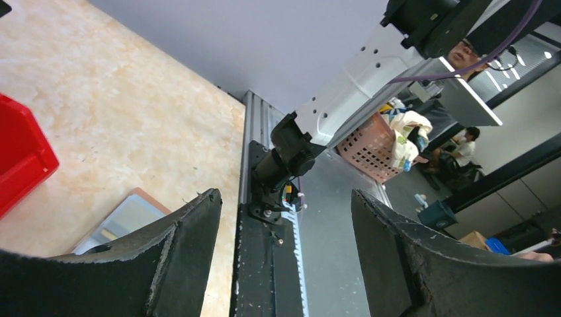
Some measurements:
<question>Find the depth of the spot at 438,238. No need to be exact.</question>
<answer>around 84mm</answer>
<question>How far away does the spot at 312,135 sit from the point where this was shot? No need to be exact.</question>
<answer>around 446mm</answer>
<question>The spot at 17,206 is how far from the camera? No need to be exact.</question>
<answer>around 269mm</answer>
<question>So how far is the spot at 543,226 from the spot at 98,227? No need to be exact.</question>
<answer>around 4967mm</answer>
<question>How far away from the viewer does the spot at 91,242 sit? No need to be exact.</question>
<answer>around 284mm</answer>
